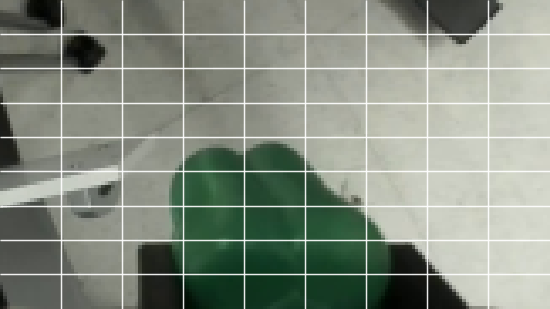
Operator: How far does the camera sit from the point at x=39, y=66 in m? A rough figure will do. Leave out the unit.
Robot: 1.0
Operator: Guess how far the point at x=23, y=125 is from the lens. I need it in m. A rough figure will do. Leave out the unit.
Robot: 1.2
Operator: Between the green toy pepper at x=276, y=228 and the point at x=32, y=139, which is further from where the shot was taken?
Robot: point at x=32, y=139
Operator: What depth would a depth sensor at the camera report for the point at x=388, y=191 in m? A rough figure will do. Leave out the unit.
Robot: 1.2
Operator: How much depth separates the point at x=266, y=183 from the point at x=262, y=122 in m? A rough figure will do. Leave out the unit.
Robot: 1.0
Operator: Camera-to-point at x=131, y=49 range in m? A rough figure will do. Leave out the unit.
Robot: 1.2
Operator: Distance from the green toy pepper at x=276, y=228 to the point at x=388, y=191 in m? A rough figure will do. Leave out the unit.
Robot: 1.1
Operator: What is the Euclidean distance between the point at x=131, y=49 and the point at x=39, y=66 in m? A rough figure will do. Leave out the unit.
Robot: 0.2
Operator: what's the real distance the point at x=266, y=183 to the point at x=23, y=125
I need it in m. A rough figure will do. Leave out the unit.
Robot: 1.1
